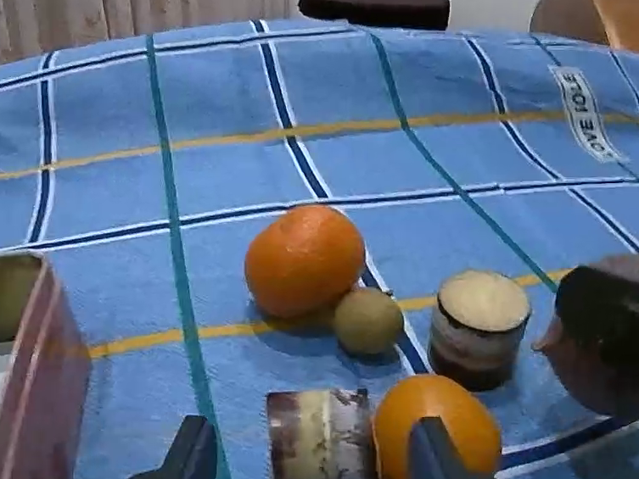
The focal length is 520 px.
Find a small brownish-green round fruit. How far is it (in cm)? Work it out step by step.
Pixel: (369, 319)
Edge pixels: (334, 310), (399, 338)
Span in the image = √((399 - 334)² + (338 - 310)²) = 71 px
Real span ≈ 2.5 cm
Distance from the camera = focal length · real span / span in the image = 520 · 2.5 / 71 = 18.3 cm
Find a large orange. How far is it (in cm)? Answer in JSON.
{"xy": [303, 258], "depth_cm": 18.2}
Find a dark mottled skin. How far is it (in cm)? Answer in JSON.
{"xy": [321, 448], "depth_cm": 12.8}
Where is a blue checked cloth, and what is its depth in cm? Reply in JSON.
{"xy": [217, 135], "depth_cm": 31.5}
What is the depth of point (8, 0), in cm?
92.6
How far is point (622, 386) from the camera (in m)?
0.118
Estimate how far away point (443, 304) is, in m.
0.171
